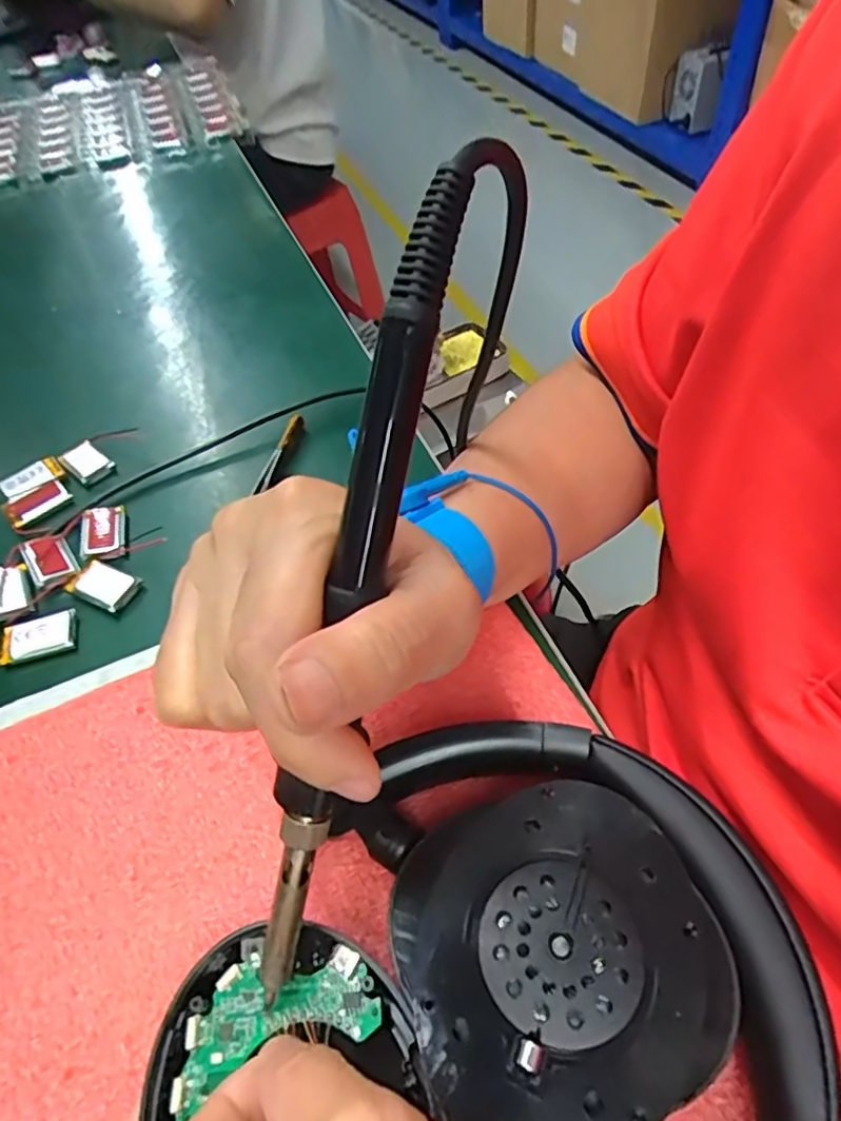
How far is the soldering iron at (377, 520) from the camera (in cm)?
15.6
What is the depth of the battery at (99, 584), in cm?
30.5
